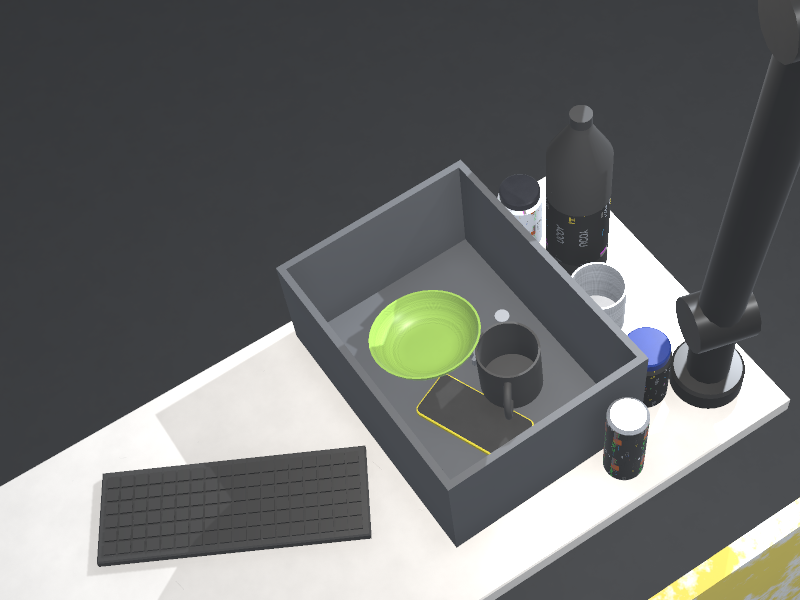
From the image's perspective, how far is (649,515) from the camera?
257.1 centimetres

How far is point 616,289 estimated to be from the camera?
70.77 inches

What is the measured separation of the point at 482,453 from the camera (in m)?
1.72

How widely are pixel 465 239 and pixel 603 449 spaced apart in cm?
39.4

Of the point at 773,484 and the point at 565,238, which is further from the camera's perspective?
the point at 773,484

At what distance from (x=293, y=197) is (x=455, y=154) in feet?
1.33

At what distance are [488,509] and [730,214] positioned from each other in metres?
0.49

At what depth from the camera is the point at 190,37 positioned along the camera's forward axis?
344.4cm

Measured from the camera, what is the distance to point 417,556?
1648mm

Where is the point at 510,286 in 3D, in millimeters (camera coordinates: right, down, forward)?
(159, -19, 1851)

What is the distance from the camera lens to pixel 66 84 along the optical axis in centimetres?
339.1

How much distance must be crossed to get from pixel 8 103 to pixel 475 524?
2218 millimetres

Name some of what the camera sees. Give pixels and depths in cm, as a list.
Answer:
- keyboard [234, 506]: 169.2 cm
- mug [509, 358]: 177.2 cm

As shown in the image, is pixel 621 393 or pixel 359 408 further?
pixel 359 408

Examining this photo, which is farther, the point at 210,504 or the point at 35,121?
the point at 35,121

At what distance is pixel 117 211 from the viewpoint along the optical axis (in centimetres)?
313.5

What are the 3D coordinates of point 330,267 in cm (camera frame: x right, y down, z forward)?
(-9.5, -4.4, 176.4)

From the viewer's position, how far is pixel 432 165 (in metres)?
3.12
